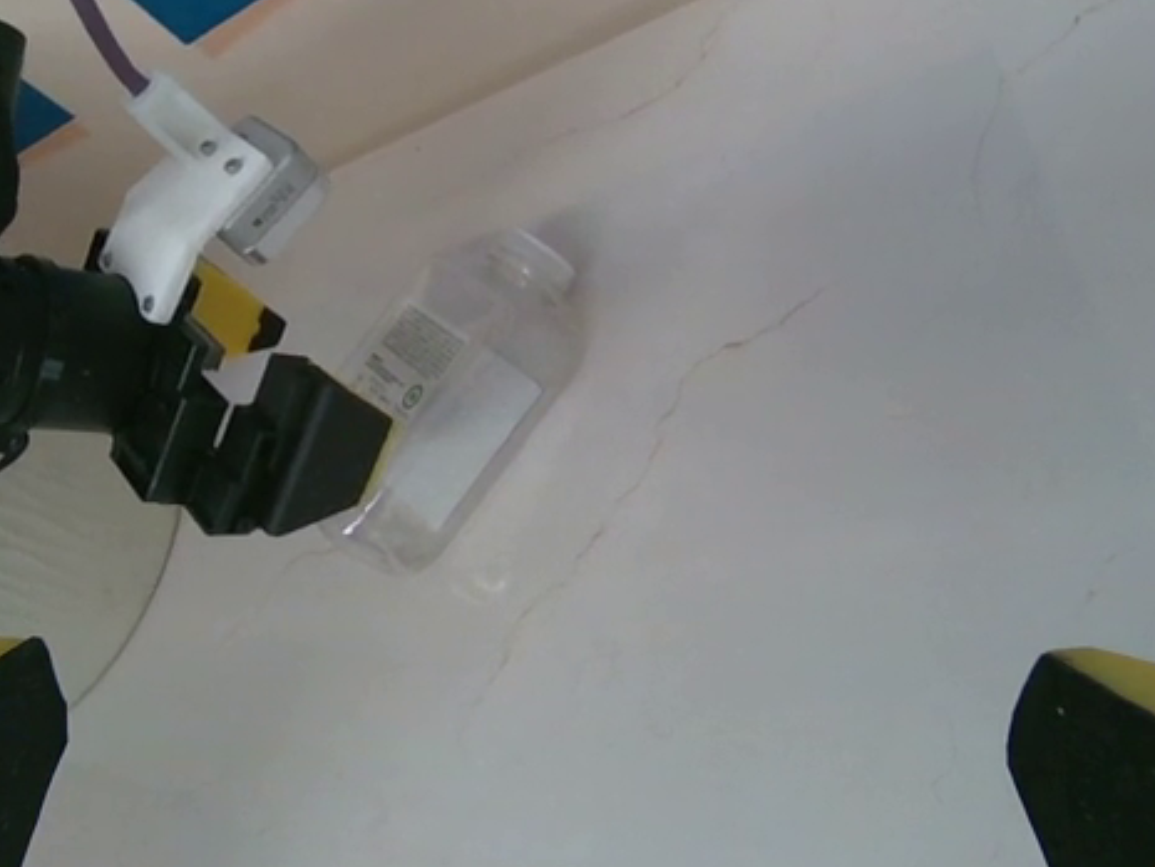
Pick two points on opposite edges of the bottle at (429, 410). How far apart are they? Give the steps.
Real span ≈ 18.3 cm
Endpoints: (335, 540), (547, 249)
Apparent span = √((547 - 335)² + (540 - 249)²) = 360 px
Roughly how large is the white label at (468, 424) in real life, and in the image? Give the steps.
Real span ≈ 8.5 cm
Endpoints: (407, 506), (512, 367)
Apparent span = √((512 - 407)² + (506 - 367)²) = 174 px
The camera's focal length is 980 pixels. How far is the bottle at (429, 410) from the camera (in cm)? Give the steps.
Distance from the camera = focal length × real span / apparent span = 980 × 18.3 / 360 = 49.8 cm
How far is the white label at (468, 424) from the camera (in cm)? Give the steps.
Distance from the camera = focal length × real span / apparent span = 980 × 8.5 / 174 = 47.9 cm
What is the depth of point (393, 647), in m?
0.440
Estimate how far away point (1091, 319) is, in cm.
32.6
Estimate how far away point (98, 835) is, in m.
0.497
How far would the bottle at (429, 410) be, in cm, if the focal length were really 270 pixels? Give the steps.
Distance from the camera = focal length × real span / apparent span = 270 × 18.3 / 360 = 13.7 cm
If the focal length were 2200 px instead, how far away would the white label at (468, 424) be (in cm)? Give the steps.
Distance from the camera = focal length × real span / apparent span = 2200 × 8.5 / 174 = 107.5 cm
